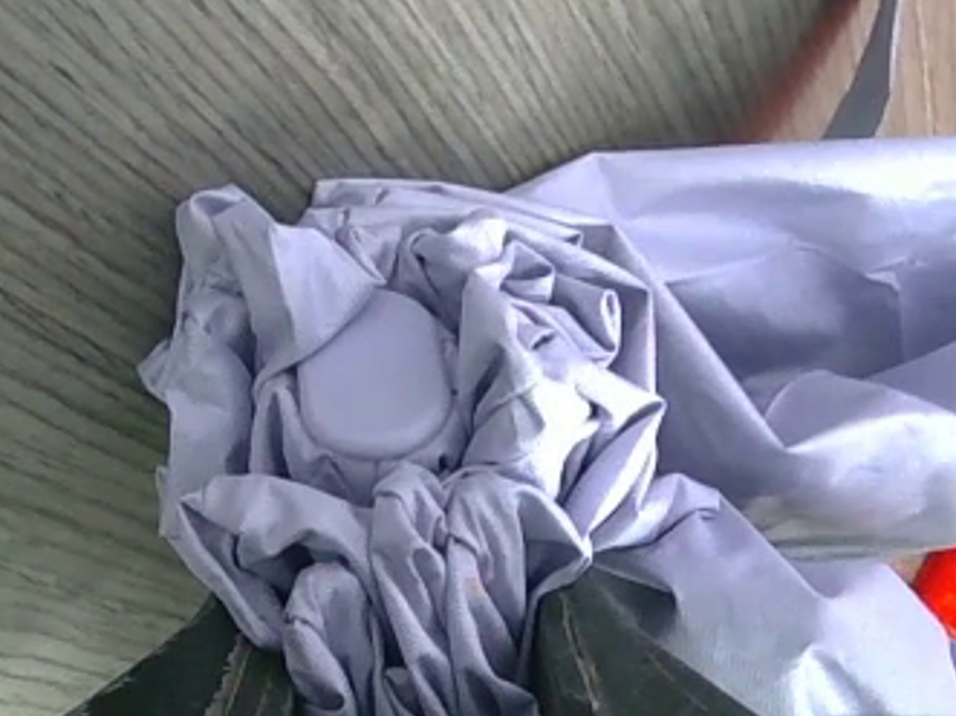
How far apart sideways are the gripper tips and the fabric near (668, 298), and in what direction? Reply in plain English.
=> Around 31 mm right.
